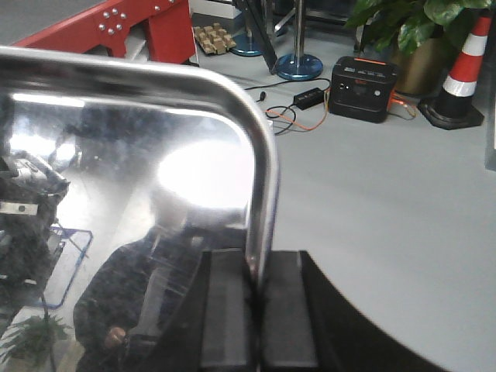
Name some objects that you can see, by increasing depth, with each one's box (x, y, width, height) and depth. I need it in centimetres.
potted green plant: [0, 315, 70, 55], 21.1 cm
red metal beam: [14, 0, 181, 63], 146.2 cm
potted green plant: [346, 0, 150, 95], 172.9 cm
orange traffic cone: [418, 10, 74, 119], 183.9 cm
black power adapter: [293, 88, 32, 22], 201.6 cm

